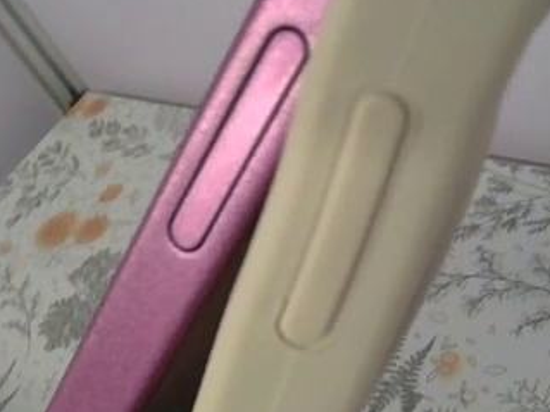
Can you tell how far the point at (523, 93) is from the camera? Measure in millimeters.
427 mm
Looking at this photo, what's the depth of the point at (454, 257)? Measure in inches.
17.0 in
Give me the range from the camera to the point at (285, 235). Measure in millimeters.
48 mm
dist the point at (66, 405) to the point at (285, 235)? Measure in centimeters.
2.6 cm
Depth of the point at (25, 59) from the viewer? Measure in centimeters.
74.8 cm
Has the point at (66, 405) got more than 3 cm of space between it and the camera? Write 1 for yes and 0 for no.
1
